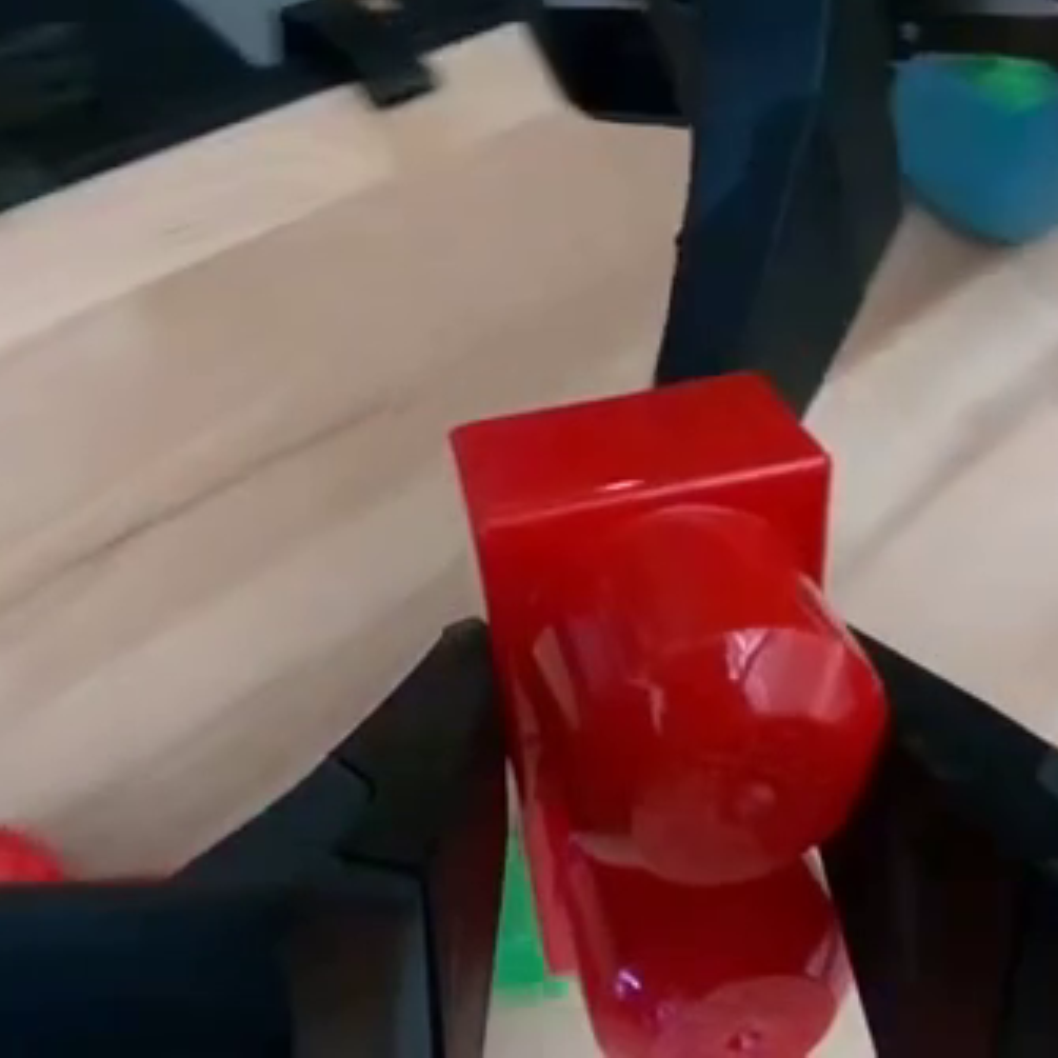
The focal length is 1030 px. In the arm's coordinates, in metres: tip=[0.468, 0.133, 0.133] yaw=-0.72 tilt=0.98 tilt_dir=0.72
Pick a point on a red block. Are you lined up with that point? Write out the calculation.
Red block: pixel (655, 617)
Spot straight below the gripper: (650, 671)
Offset right in the picture: about -0.012 m
Offset up in the picture: about -0.016 m (as if seen from straight overhead; perspective puts the point's pixel above the landing spot)
Picture right, in the arm's axes = (cos(yaw), sin(yaw)) = (cos(-0.72), sin(-0.72)) = (0.752, -0.659)
Picture up, in the arm's axes = (-sin(yaw), cos(yaw)) = (0.659, 0.752)
Move = offset right * picture right + offset up * picture up = -0.012 * (0.752, -0.659) + (-0.016) * (0.659, 0.752) = (-0.020, -0.004) m
Target = tip + move = (0.468, 0.133) + (-0.020, -0.004) = (0.448, 0.129) m
Distance to move = sqrt((-0.020)^2 + (-0.004)^2) = 0.02040 m
Lined up (within 0.02 m)? 0.02040 >= 0.02, so no
